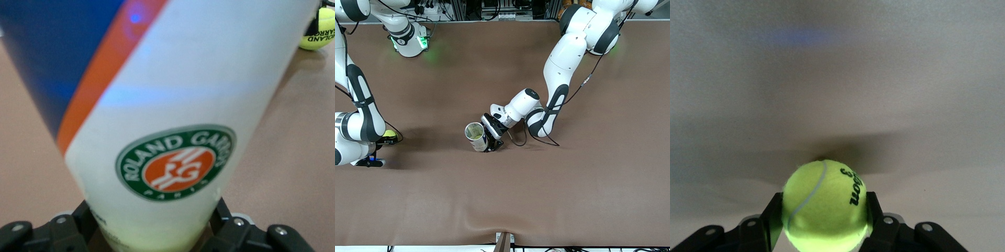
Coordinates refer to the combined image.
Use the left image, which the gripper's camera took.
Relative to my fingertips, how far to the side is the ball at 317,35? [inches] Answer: Right 10.5in.
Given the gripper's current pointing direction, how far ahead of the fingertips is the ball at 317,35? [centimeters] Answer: Approx. 20.3cm.
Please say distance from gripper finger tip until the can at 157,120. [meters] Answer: Approx. 0.125m.
